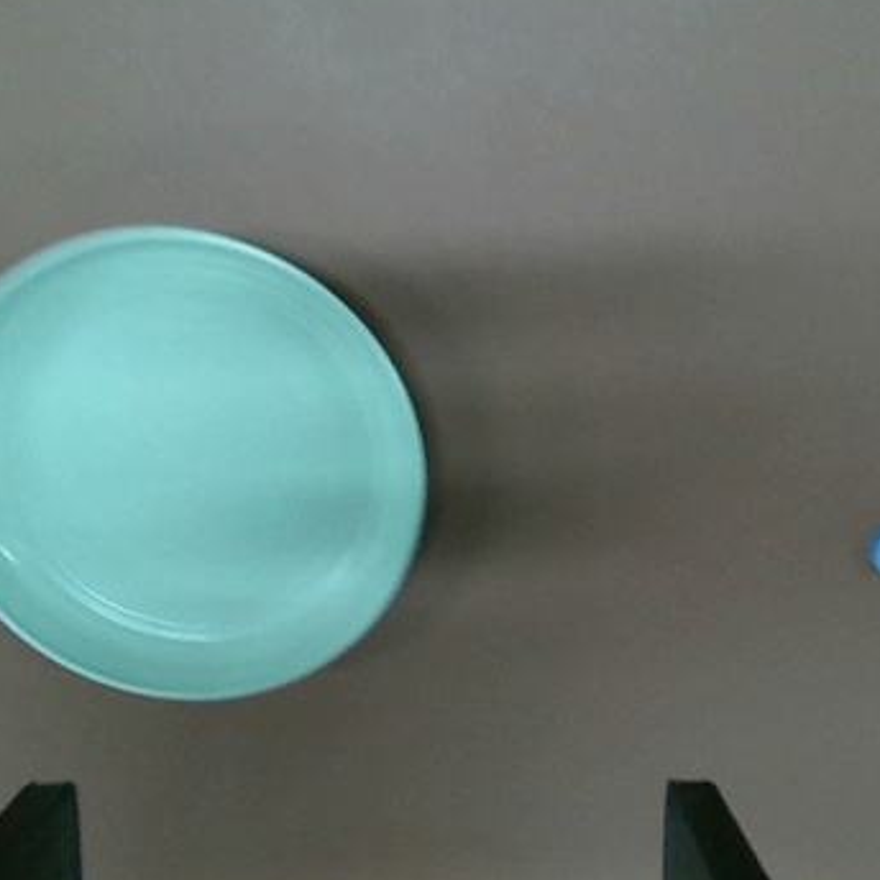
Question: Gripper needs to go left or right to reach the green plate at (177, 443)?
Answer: Left.

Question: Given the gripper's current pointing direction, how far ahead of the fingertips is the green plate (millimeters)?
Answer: 254mm.

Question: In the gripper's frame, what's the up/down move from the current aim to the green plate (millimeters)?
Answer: Up by 34mm.

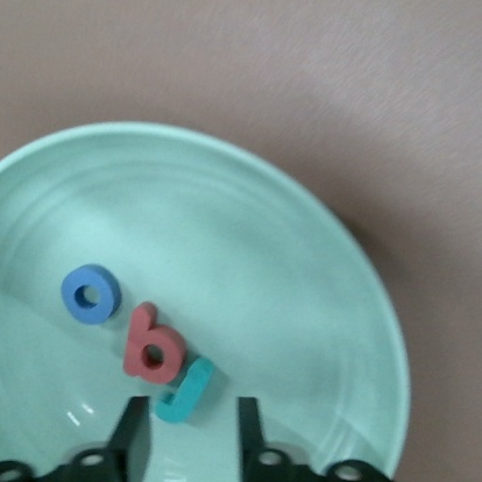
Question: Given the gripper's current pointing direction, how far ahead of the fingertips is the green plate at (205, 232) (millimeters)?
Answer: 21mm.

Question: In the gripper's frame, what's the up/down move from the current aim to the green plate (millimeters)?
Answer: Up by 68mm.

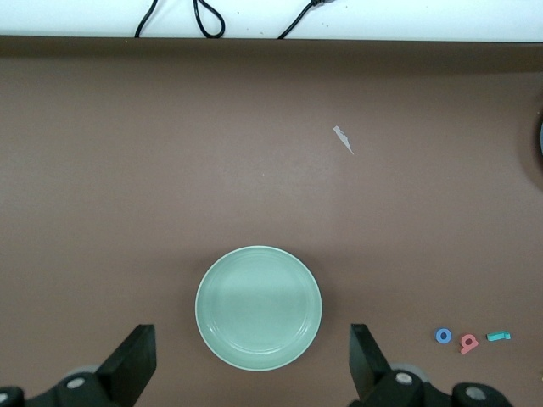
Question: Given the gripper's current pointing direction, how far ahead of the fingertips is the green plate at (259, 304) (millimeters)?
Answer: 364mm.

